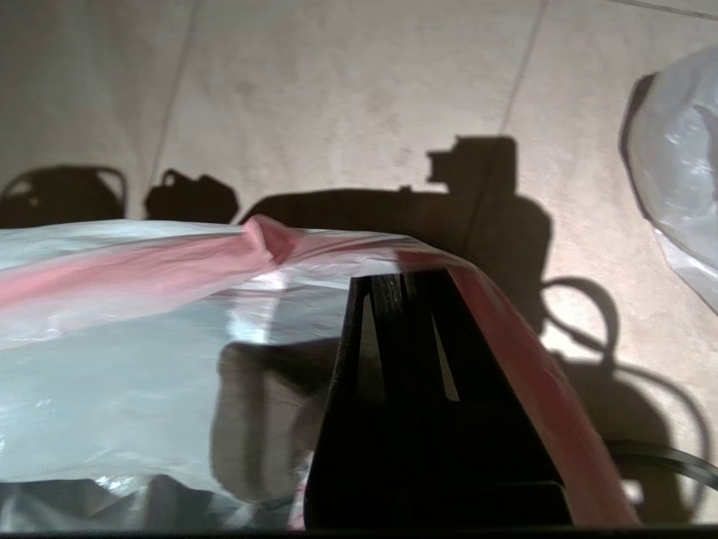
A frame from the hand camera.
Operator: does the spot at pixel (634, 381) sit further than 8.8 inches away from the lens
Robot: yes
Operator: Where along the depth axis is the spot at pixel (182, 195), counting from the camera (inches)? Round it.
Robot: The distance between the lens and the spot at pixel (182, 195) is 17 inches.
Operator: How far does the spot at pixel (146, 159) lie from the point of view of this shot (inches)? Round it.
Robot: Looking through the camera, the spot at pixel (146, 159) is about 18 inches away.
